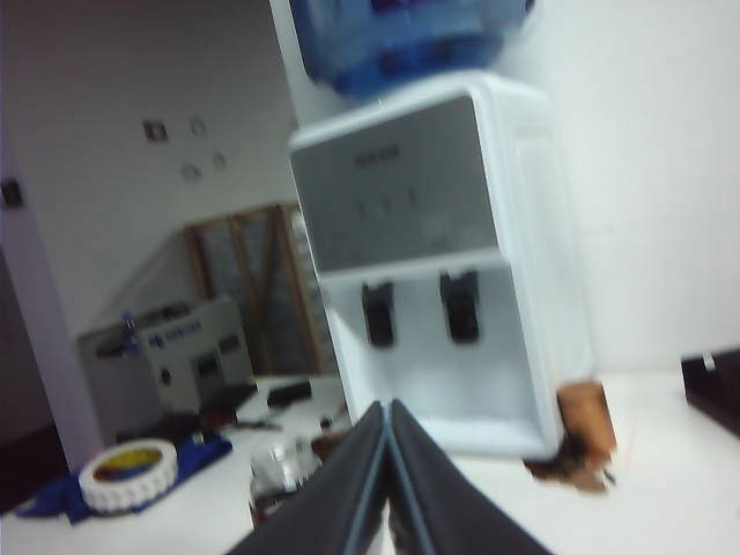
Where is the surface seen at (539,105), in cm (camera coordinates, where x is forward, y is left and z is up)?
(62.7, -19.3, 20.2)

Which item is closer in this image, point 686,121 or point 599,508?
point 599,508

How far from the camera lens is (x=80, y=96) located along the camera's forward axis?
2.112 m

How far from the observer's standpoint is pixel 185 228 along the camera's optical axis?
2.454m

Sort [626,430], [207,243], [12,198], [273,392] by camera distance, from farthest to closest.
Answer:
[207,243] > [12,198] > [273,392] > [626,430]

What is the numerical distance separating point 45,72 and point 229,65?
35.65 inches

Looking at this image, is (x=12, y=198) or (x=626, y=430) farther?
(x=12, y=198)

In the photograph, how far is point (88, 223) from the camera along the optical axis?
6.925 ft

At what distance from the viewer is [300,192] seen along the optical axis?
0.601m

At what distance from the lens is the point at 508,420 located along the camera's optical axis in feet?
1.988

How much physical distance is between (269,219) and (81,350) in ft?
2.936

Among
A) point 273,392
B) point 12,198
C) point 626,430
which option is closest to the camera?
point 626,430

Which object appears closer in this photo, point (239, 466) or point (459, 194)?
point (459, 194)

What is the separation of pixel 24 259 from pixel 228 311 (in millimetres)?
784

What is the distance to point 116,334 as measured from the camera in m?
2.145

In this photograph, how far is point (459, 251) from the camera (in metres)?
0.522

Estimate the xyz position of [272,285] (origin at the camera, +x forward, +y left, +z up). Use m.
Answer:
(2.382, 0.473, -0.040)

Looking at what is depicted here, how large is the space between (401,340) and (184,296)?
2047 millimetres

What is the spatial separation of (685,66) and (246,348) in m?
1.990

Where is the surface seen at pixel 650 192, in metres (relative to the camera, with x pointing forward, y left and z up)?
(0.670, -0.347, 0.106)

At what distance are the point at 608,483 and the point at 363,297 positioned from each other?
310 millimetres

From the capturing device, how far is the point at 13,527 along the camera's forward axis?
2.112 feet

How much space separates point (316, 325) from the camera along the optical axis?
94.04 inches
